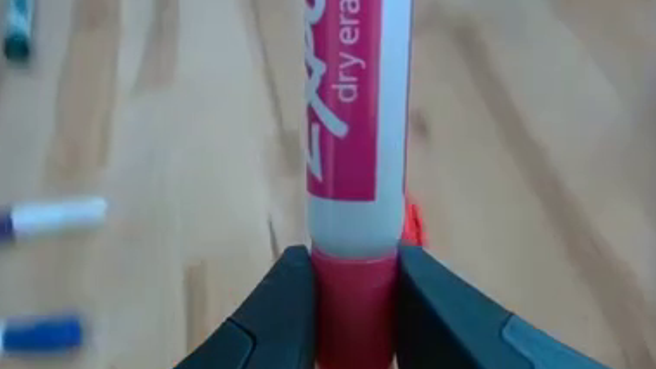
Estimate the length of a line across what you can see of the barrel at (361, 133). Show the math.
Physical size ≈ 1.6 cm
Endpoints: (307, 132), (406, 135)
Size in the image = √((406 - 307)² + (135 - 132)²) = 99 px
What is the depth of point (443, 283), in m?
0.087
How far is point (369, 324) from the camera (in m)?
0.095
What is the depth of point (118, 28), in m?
0.404
